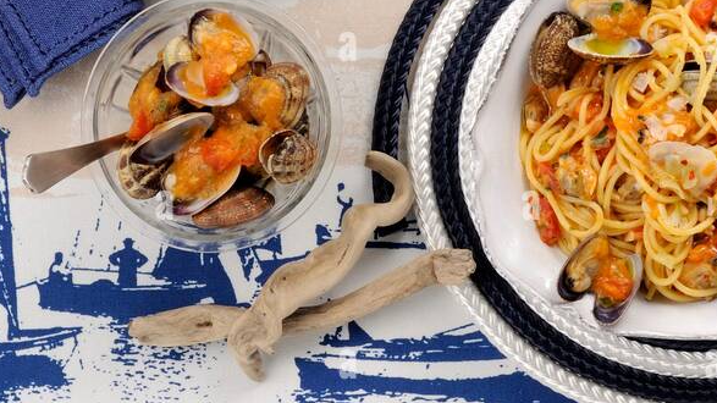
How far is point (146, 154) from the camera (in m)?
0.82
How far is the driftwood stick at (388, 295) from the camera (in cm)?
84.6
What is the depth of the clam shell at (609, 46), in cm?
83.1
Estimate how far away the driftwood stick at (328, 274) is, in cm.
84.8
